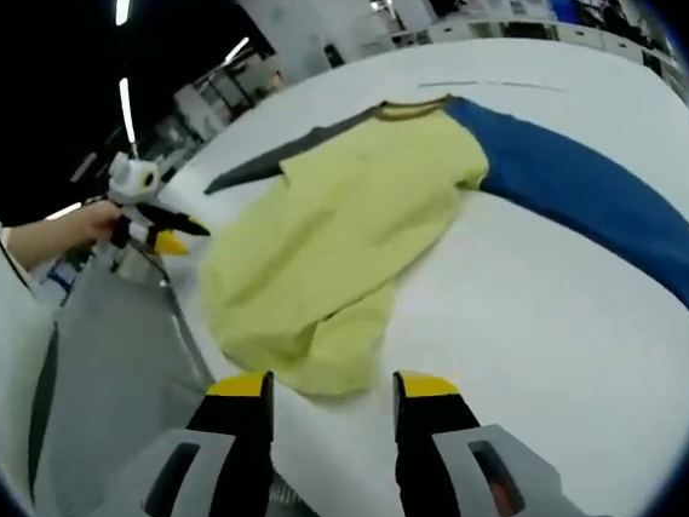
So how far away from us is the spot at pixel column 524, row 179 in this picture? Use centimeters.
Estimated at 17.2 centimetres.
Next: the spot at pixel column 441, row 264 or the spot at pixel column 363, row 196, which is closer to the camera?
The spot at pixel column 441, row 264.
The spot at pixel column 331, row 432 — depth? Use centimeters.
It's 13.0 centimetres away.
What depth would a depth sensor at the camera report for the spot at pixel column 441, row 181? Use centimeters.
Maybe 19.2 centimetres.
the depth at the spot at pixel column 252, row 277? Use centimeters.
Roughly 24.2 centimetres from the viewpoint.
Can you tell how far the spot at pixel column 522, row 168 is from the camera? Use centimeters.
18.0 centimetres from the camera.
